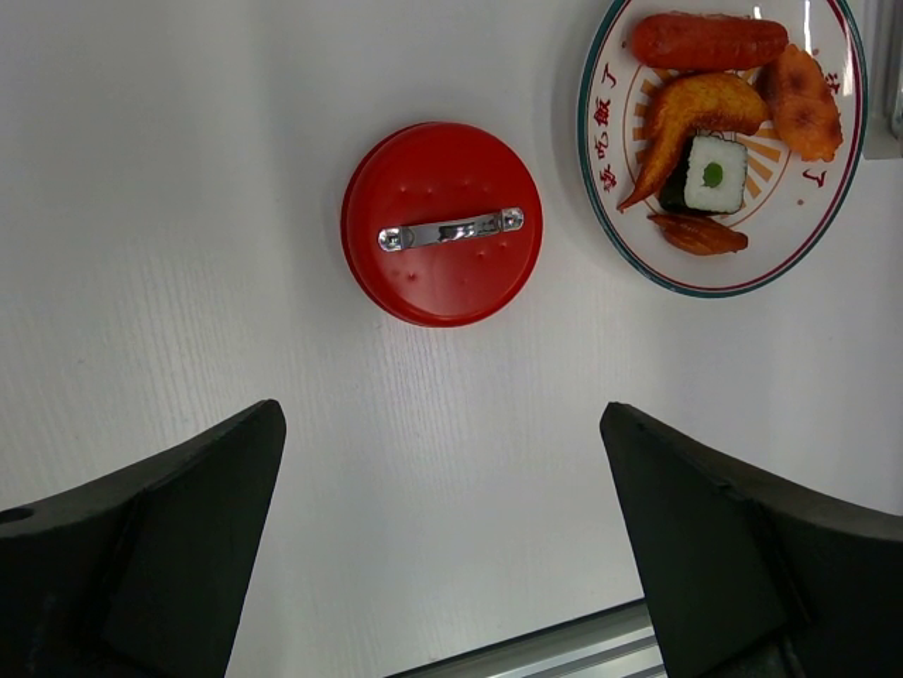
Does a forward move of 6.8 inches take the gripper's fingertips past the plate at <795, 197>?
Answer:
no
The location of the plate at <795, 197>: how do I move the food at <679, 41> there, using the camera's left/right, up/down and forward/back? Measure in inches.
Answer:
right 4.1 inches / down 2.5 inches / forward 2.7 inches
